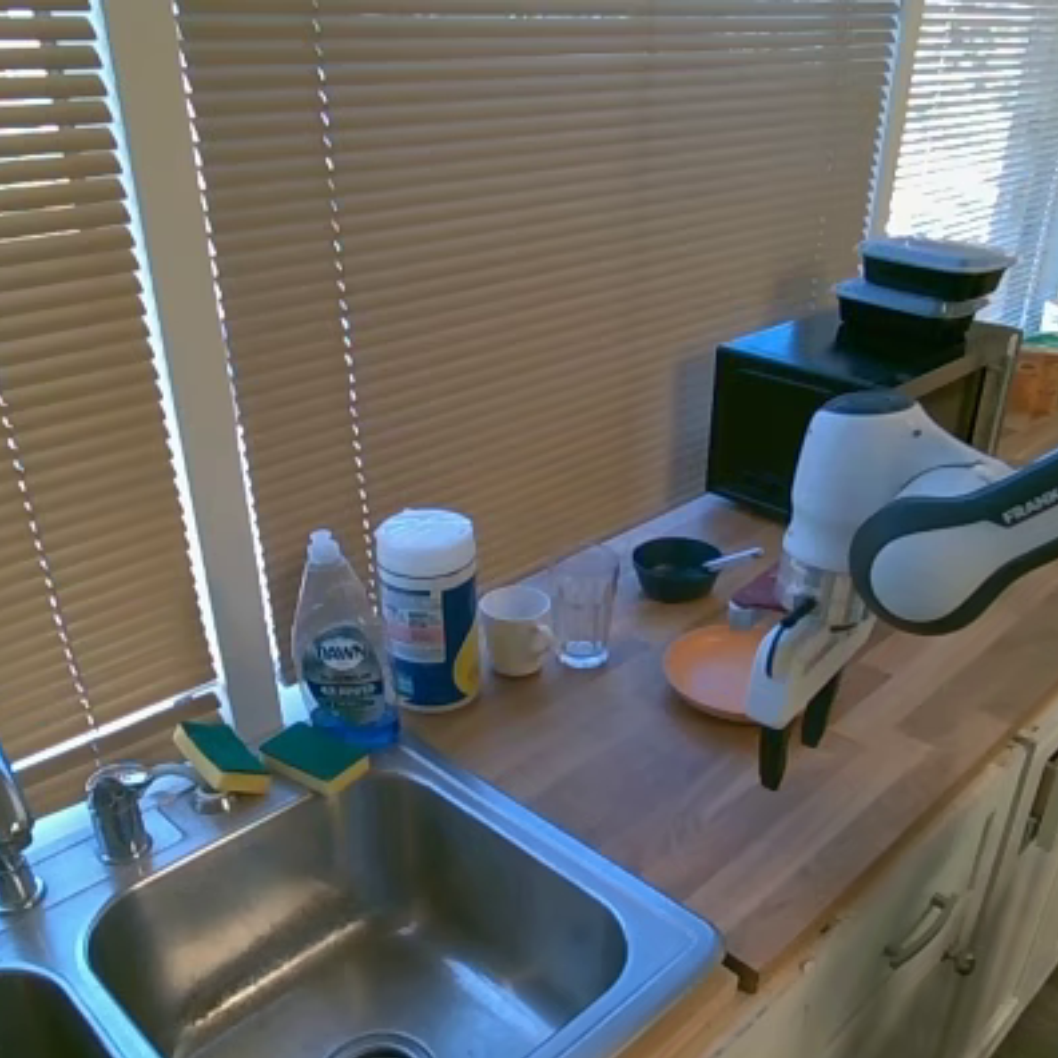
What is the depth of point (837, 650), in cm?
94.3
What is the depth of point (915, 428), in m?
0.806
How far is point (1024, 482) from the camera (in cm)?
69.2
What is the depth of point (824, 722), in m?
1.020
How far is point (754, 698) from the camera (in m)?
0.885
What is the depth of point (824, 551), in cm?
85.9
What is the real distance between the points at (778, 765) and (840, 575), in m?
0.191
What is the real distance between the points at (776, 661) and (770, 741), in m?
0.111
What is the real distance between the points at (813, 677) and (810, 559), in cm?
10.8
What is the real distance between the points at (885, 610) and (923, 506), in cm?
7.7
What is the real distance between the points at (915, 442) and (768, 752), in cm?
29.9
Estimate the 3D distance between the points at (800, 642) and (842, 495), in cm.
12.0
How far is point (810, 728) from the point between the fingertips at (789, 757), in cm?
4.2
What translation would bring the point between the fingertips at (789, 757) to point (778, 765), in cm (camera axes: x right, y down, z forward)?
-2.3, 0.1, -5.4
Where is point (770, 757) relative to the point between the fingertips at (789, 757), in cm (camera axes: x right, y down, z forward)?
-3.0, -0.6, -5.3
